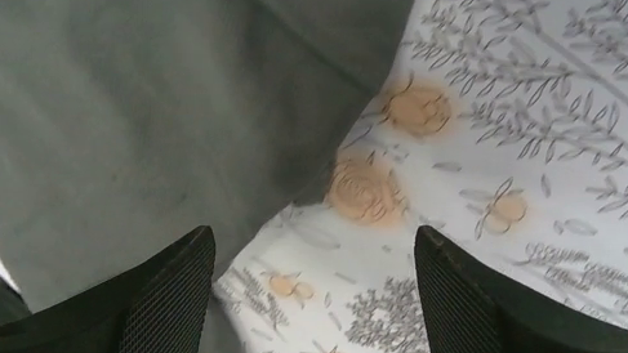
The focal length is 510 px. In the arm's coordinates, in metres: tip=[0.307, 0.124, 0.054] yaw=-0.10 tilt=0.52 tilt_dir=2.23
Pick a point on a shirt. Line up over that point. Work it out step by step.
Shirt: at (124, 63)
Where the gripper would land: (356, 174)
Gap right in the image ≈ -0.078 m
Gap up in the image ≈ 0.038 m
Image right, in the arm's axes = (cos(yaw), sin(yaw)) = (cos(-0.10), sin(-0.10)) = (0.995, -0.100)
Image up, in the arm's axes = (-sin(yaw), cos(yaw)) = (0.100, 0.995)
Move = gap right × image right + gap up × image up = -0.078 × (0.995, -0.100) + 0.038 × (0.100, 0.995) = (-0.074, 0.046) m
Goal = tip + move = (0.307, 0.124) + (-0.074, 0.046) = (0.233, 0.170) m
Distance to move = √((-0.074)² + 0.046²) = 0.087 m
Lined up to begin with (within 0.02 m)? 0.087 ≥ 0.02, so no
